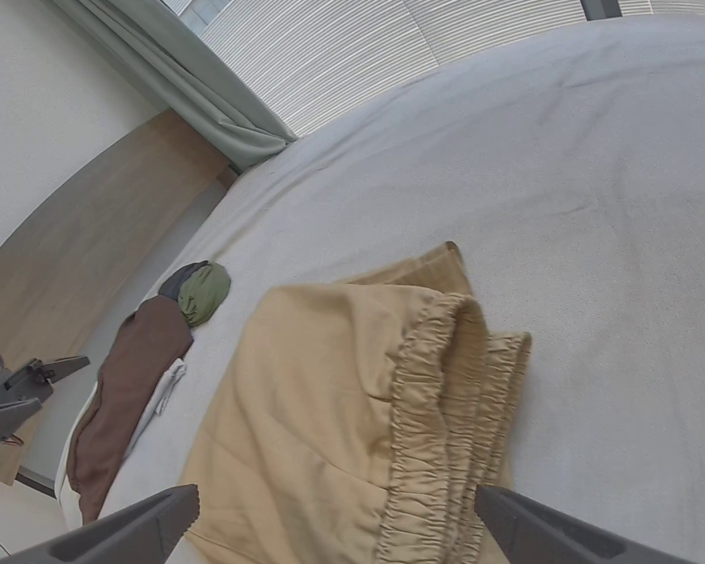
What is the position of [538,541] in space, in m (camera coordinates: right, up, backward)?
(0.047, -0.060, -0.048)

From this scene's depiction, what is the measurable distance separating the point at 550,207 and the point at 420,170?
0.652 ft

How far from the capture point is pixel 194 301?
47.0 cm

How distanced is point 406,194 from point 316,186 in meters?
0.261

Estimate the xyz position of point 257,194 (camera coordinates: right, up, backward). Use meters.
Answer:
(-0.263, 0.251, -0.821)

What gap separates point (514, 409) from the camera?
0.133m

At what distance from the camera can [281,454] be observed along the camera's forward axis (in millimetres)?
146

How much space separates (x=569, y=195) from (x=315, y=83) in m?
1.201

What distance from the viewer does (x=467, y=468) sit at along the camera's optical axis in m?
0.116

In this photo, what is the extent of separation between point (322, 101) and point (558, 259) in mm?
1254

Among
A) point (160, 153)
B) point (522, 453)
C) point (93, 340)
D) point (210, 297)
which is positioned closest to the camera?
point (522, 453)

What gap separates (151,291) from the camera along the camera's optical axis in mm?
814

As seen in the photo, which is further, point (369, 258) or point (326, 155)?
point (326, 155)

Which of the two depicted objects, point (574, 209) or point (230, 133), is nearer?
point (574, 209)

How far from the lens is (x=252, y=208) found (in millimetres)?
731

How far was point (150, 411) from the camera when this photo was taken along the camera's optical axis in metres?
0.348

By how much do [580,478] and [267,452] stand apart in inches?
6.48

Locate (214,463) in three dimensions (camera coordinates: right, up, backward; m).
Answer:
(-0.091, -0.117, -0.160)

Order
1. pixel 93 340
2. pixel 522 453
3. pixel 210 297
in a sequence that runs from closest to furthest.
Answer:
pixel 522 453 < pixel 210 297 < pixel 93 340

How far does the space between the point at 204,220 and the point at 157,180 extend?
0.823 feet

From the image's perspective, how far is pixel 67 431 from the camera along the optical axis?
1.872ft

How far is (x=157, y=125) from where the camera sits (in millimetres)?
1077

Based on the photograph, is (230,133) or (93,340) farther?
(230,133)
